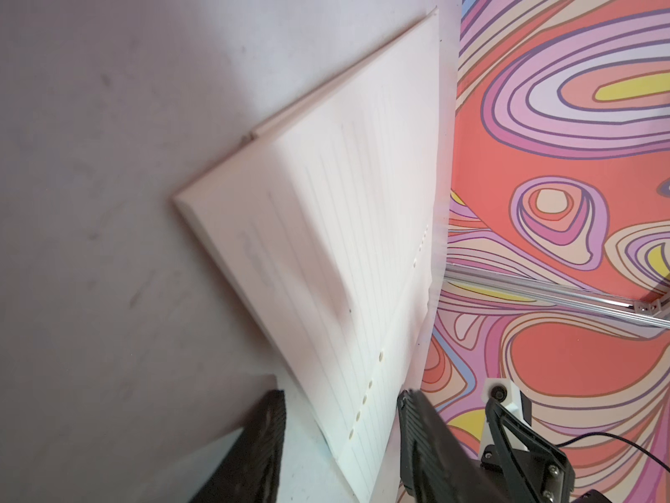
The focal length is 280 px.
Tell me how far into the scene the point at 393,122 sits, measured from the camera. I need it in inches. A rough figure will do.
5
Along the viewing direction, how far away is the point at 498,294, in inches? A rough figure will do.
28
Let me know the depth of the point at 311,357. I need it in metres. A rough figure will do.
0.11
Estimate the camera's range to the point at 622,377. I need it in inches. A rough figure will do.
22
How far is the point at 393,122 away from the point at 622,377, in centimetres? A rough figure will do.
76
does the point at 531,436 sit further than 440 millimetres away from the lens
no
